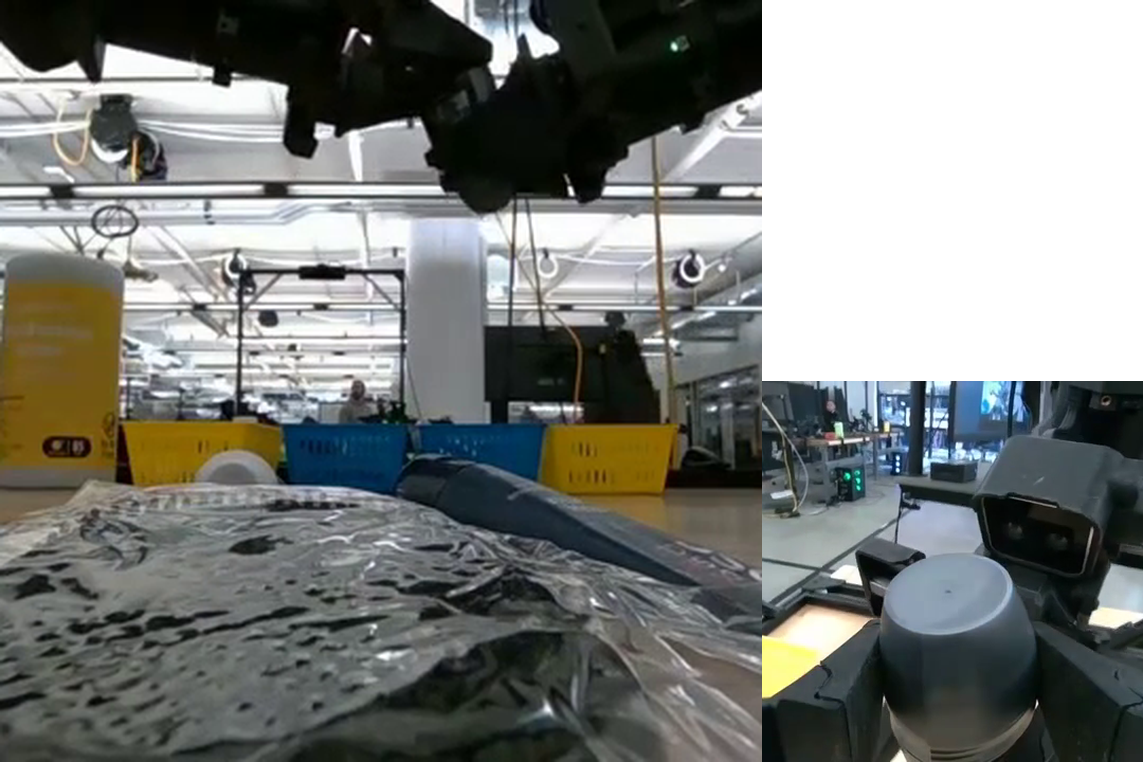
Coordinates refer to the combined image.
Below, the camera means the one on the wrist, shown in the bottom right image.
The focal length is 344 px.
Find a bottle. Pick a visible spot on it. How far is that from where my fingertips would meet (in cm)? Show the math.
Where the fingertips would meet: pixel (958, 634), depth ≈ 11.0 cm
Bottle: pixel (947, 647), depth ≈ 7.3 cm
Ahead = object depth − fingertip depth = 7.3 − 11.0 = -3.7 cm
Right of the fingertips ≈ -0.6 cm
Down from the fingertips ≈ -0.4 cm
Distance = √(ahead² + right² + down²) = √((-3.7)² + (-0.6)² + (-0.4)²) = 3.8 cm
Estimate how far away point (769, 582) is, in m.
2.56
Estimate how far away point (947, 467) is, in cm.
101.2
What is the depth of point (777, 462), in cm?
481.7
